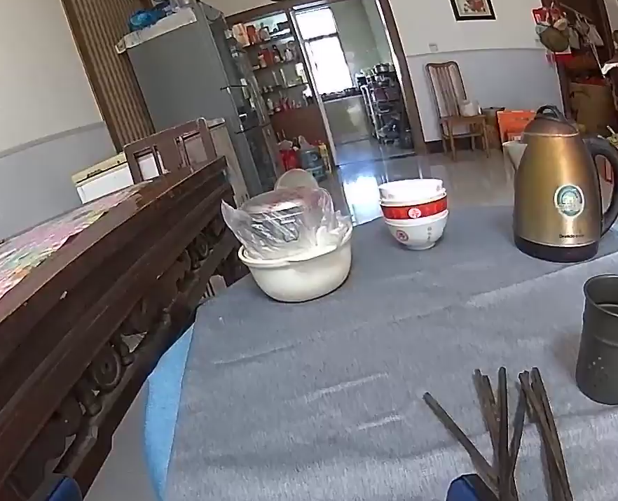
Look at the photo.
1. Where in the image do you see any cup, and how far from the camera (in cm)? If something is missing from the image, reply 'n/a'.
[616, 336], 30 centimetres
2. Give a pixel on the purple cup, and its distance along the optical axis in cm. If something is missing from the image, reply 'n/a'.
n/a
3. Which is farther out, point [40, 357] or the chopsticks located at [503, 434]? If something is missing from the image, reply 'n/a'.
point [40, 357]
